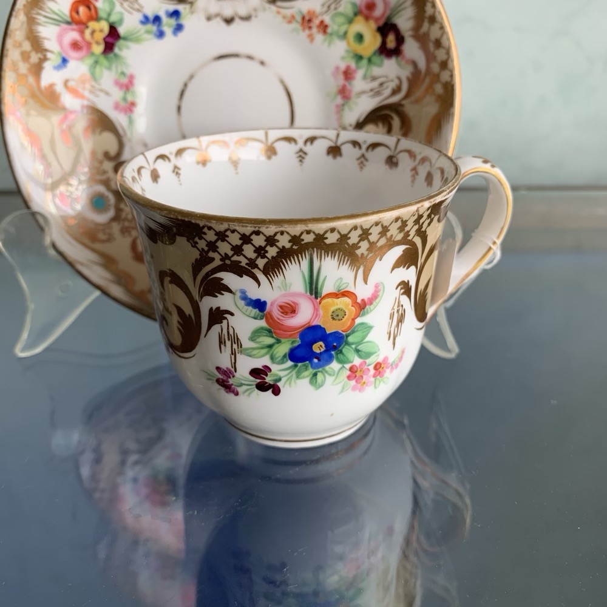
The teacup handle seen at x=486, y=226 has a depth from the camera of 26.6 centimetres.
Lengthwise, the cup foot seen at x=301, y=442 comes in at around 3.7 centimetres.
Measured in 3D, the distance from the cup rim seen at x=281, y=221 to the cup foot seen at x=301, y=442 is 7.3 centimetres.
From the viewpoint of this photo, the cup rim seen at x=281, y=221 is 20.6 centimetres away.
